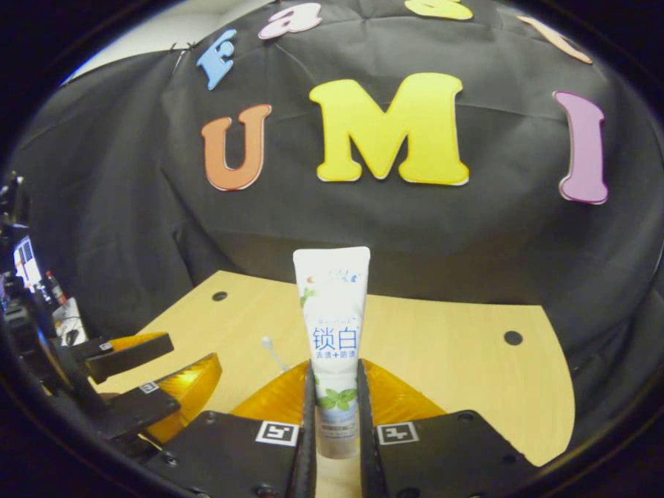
- est. distance point (278, 249) to the toothpaste located at (333, 332): 62.6 centimeters.
- point (496, 296) z-depth: 51.4 centimeters.
- point (493, 122)/the toothpaste located at (333, 332) closer to camera: The toothpaste located at (333, 332).
- d(point (493, 122), point (470, 285)): 45.6 centimeters.
- lens-to-point (470, 285) distance: 53.2 centimeters.
- closer one (point (278, 249), point (364, 85)): Point (364, 85).
